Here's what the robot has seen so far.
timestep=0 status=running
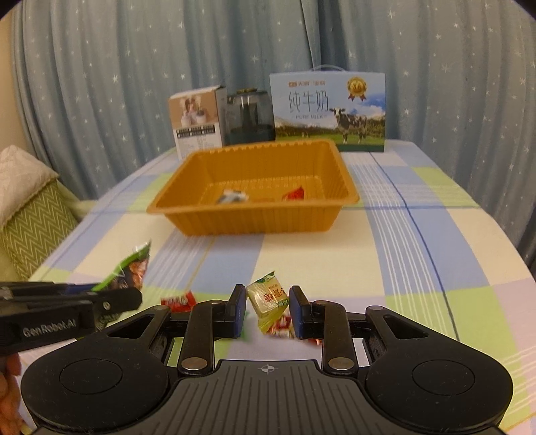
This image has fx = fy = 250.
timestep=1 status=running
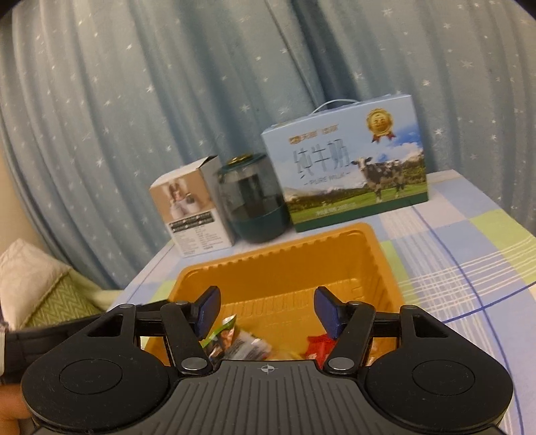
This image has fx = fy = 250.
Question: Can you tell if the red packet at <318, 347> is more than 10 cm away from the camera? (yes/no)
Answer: Yes.

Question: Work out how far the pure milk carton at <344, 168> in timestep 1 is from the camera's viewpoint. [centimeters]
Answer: ~41.1 cm.

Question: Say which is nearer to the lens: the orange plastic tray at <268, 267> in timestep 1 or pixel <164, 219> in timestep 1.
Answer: The orange plastic tray at <268, 267> in timestep 1.

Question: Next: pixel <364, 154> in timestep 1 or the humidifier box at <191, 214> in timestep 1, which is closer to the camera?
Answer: Pixel <364, 154> in timestep 1.

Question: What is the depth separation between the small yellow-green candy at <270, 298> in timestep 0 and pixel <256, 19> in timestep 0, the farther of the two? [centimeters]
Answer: ~46.7 cm.

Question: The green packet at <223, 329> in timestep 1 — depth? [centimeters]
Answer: ~28.2 cm.

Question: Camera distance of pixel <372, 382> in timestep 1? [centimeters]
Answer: ~4.8 cm.

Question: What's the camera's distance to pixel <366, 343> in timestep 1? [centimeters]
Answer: ~6.6 cm.

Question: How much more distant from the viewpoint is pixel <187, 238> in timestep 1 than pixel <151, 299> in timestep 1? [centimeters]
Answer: ~8.8 cm.

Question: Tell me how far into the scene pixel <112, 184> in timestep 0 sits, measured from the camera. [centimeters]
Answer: ~105.0 cm.

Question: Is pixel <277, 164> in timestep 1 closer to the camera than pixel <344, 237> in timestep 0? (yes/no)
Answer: No.

